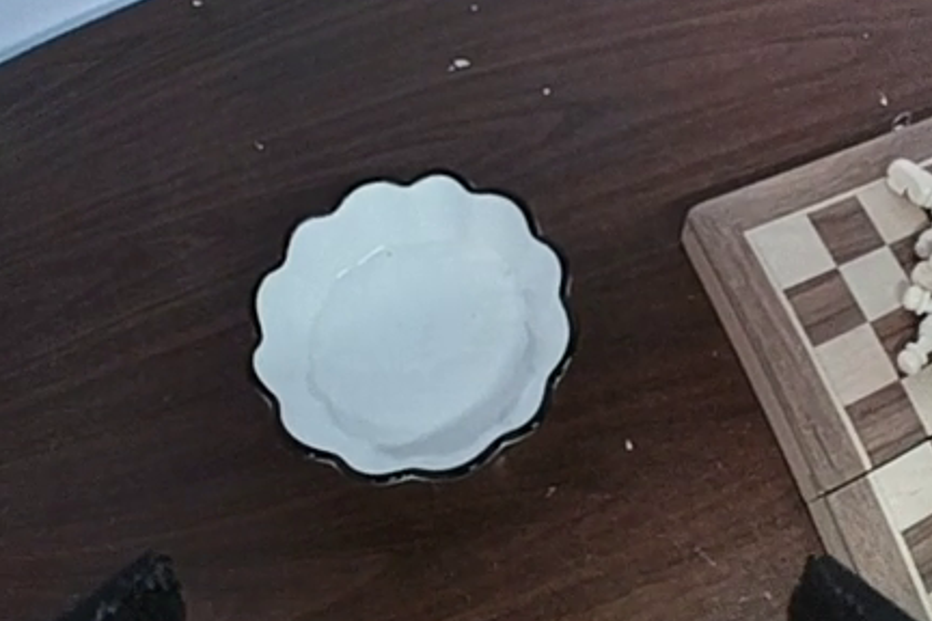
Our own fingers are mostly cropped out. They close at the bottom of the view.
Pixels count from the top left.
> What distance along the pointing axis separates the jaws from the white bowl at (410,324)?
Approx. 22.1 cm
> Which side would I find the white bowl on relative to my fingers, left or right?
Left
